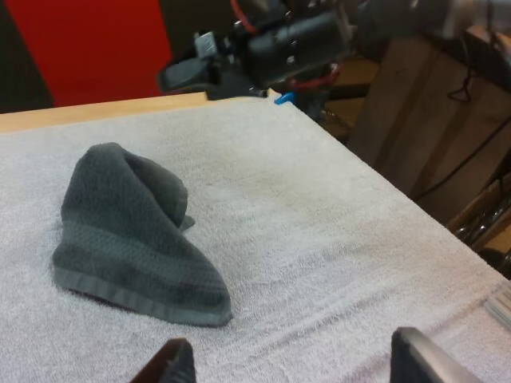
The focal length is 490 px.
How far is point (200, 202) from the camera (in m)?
0.63
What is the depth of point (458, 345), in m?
0.53
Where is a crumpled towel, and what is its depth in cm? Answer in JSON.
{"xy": [128, 240], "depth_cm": 49.2}
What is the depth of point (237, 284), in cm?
53.3
